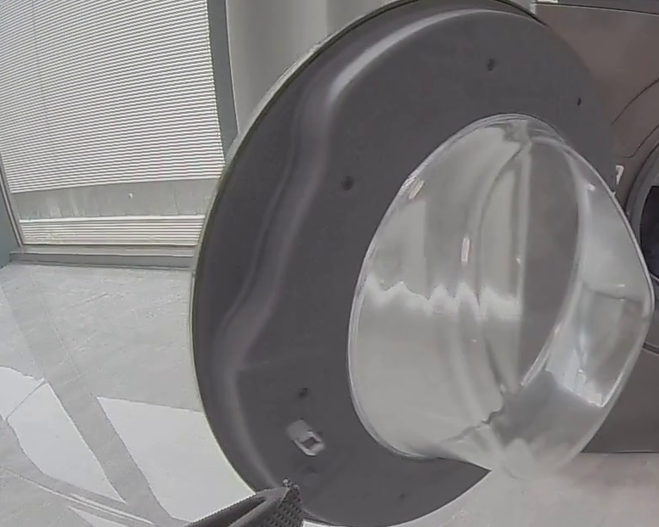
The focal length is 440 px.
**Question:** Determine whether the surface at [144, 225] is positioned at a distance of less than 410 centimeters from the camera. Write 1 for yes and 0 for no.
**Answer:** 1

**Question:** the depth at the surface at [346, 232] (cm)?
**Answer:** 23.9 centimeters from the camera.

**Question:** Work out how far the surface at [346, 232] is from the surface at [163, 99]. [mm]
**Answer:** It's about 1438 millimeters.

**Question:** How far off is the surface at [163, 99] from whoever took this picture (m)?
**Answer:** The camera is 1.455 meters from the surface at [163, 99].

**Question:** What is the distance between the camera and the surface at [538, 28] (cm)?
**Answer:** Looks like 27.1 centimeters.

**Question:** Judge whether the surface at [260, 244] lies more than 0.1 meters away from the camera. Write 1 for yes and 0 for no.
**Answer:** 1

